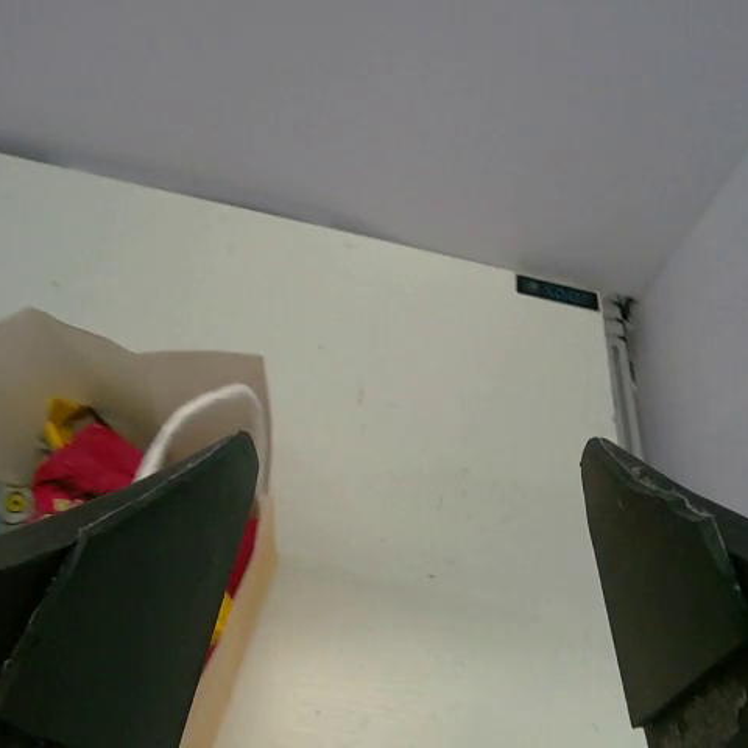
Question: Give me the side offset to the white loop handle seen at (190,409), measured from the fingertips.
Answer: 0.115 meters to the left

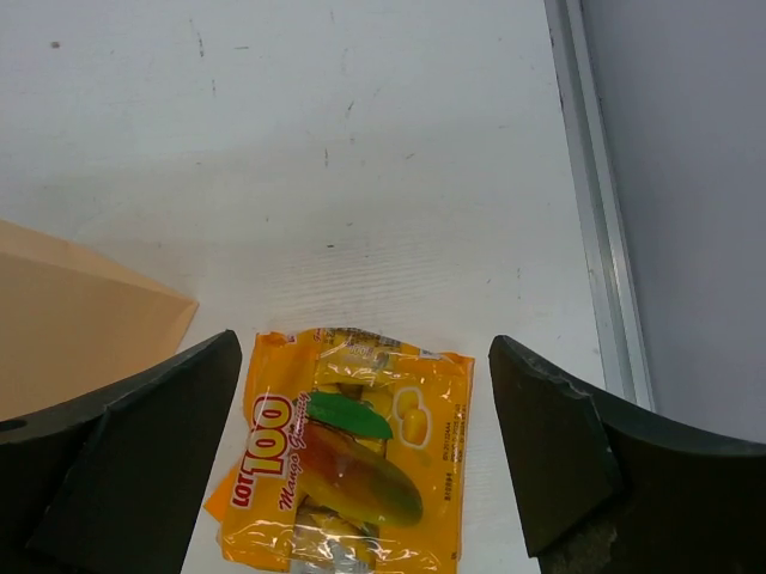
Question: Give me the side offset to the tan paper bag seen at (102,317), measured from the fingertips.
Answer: 0.142 meters to the left

